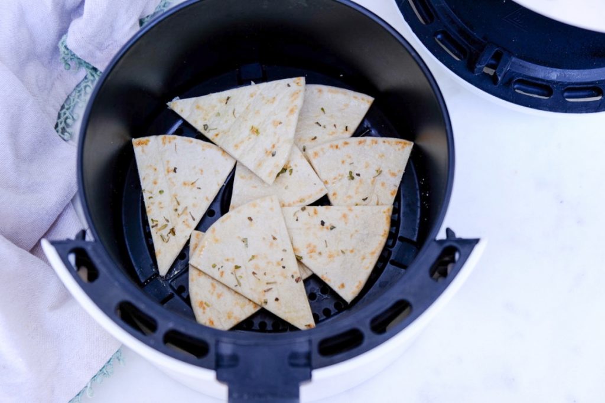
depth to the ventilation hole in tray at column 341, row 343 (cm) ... 45.3
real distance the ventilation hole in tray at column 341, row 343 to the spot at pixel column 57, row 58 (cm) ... 25.4
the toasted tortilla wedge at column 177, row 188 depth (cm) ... 53.6
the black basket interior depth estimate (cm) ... 53.6
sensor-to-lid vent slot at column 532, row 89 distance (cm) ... 54.6
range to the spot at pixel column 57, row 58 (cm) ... 55.8
